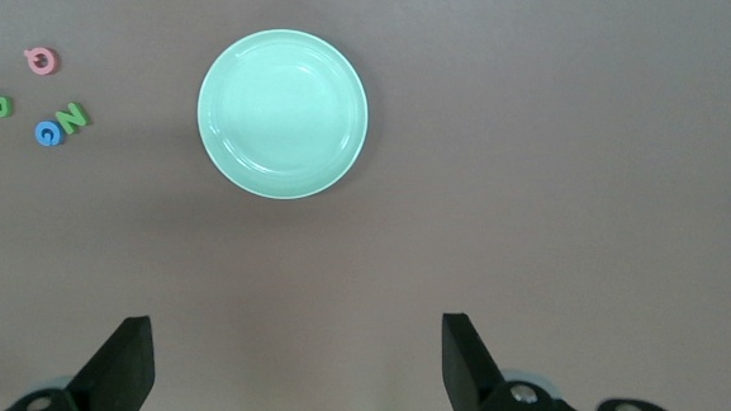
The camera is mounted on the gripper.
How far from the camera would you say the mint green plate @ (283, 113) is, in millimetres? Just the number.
592

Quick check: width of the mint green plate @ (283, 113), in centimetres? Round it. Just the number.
20

